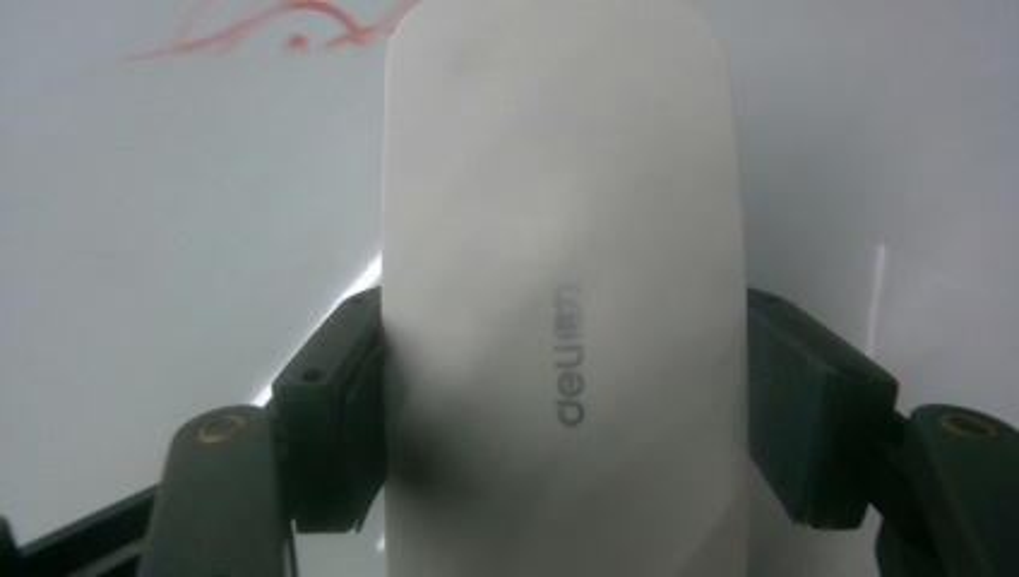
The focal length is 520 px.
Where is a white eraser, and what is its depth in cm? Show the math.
Location: (563, 294)
Opposite edges: (385, 288), (743, 288)
Apparent span = 743 - 385 = 358 px
Real span ≈ 6.1 cm
Depth = focal length * real span / apparent span = 520 * 6.1 / 358 = 8.9 cm
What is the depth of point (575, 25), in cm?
9.1
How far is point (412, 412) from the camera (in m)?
0.09
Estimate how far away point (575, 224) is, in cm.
8.8
